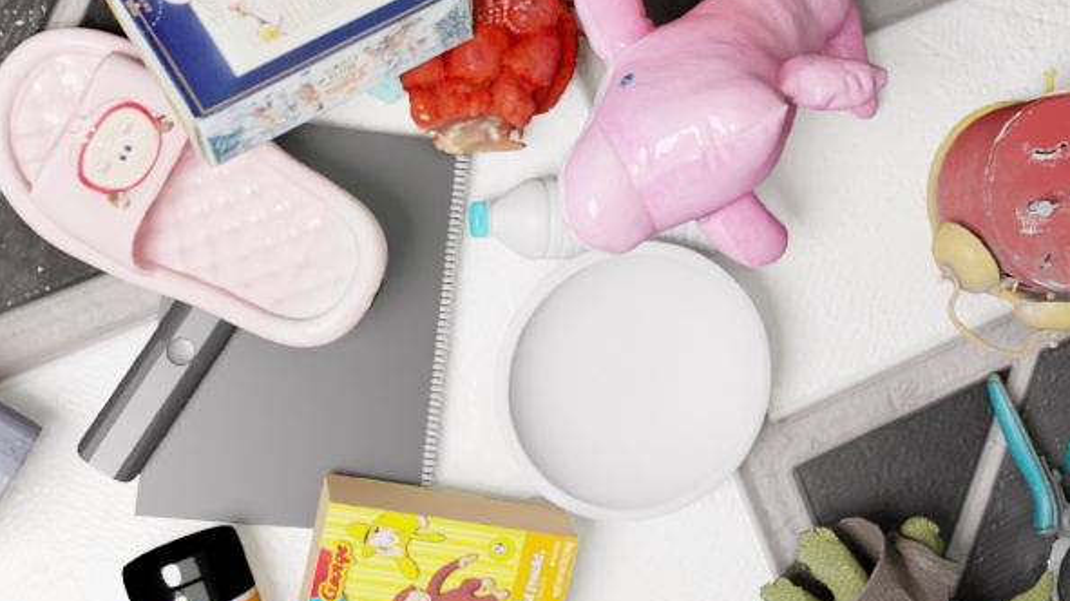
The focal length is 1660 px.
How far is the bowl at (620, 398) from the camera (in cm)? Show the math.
Opposite edges: (644, 243), (644, 519)
True size ≈ 14.6 cm
Size in pixels = 519 − 243 = 276 px
Distance = focal length × true size ÷ size in pixels = 1660 × 14.6 ÷ 276 = 87.8 cm
